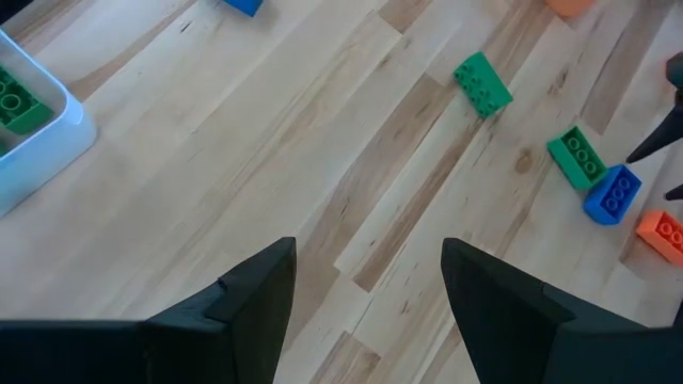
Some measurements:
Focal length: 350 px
How far are the tips of the gripper jaws from the green brick at 25,112?
12.8 inches
Which way to the green block at 475,74 from the tool tip, left or right?
right
What distance along the pointing axis separates the jaws from the blue block at 613,193?
10.2 inches
